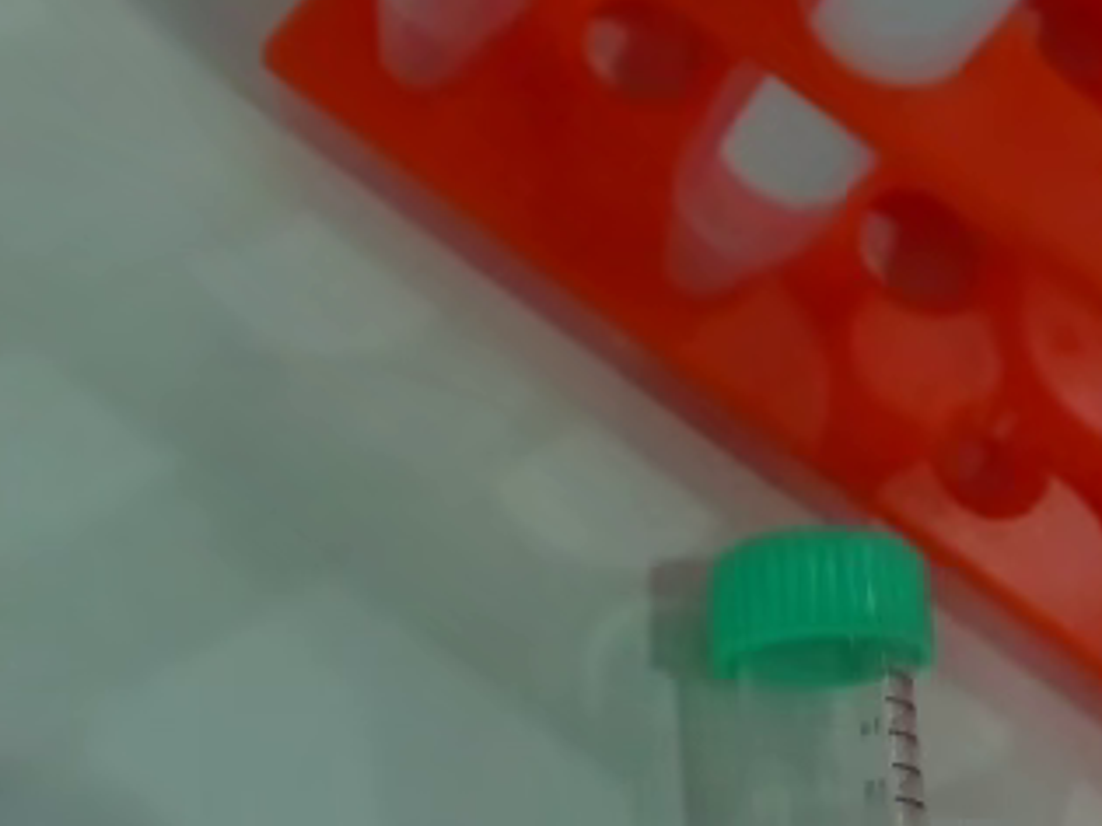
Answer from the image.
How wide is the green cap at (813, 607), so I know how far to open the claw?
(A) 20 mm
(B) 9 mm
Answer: A
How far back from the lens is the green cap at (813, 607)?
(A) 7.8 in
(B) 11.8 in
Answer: A
